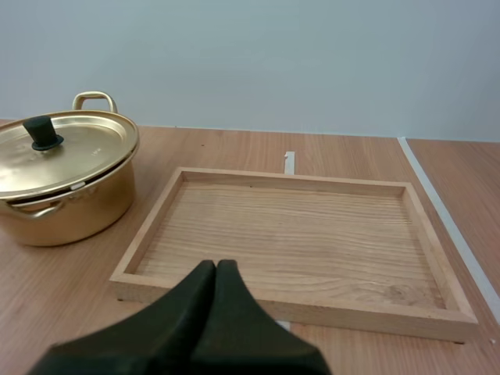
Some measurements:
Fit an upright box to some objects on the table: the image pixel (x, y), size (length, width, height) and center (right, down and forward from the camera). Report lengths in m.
1. wooden tray: [357, 254], [0.256, 0.159, 0.024], [0.032, 0.044, 0.278] m

